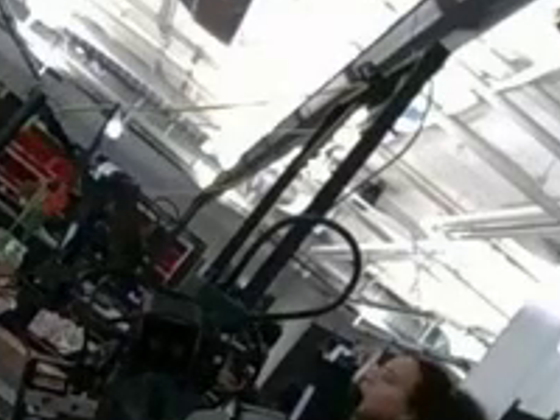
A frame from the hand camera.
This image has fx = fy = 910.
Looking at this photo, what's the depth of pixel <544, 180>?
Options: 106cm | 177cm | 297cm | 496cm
496cm

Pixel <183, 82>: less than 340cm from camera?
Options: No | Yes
No

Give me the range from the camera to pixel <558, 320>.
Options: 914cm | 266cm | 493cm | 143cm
493cm

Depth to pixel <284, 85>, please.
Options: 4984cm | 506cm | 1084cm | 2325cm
506cm

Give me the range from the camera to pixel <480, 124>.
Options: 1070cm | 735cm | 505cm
505cm

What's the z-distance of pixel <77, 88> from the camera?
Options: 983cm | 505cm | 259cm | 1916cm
505cm

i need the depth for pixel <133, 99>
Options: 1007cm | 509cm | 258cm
509cm

